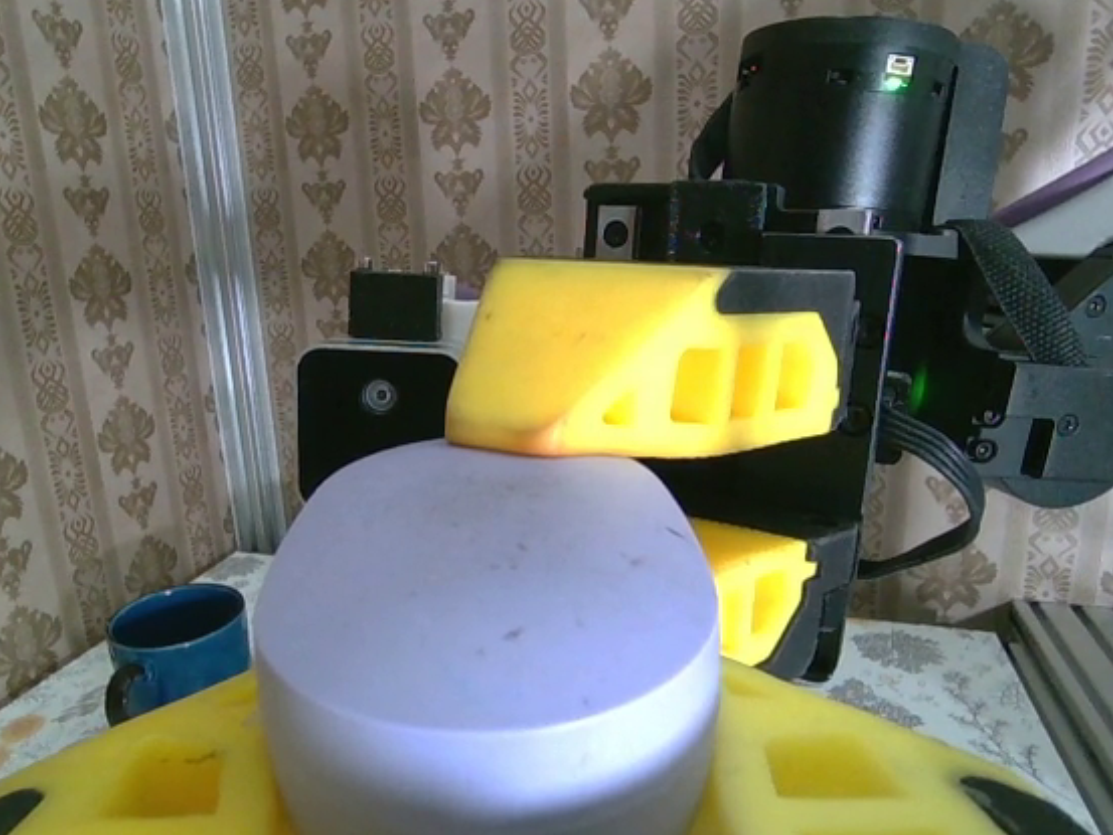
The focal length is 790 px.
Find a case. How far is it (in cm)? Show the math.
Position in the image: (488, 630)
Endpoints: (254, 665), (719, 665)
Span in the image = 719 - 254 = 465 px
Physical span ≈ 3.6 cm
Distance from the camera = focal length * physical span / span in the image = 790 * 3.6 / 465 = 6.1 cm
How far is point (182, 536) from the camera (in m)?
0.789
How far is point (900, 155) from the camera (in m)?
0.201
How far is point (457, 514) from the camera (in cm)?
7.4
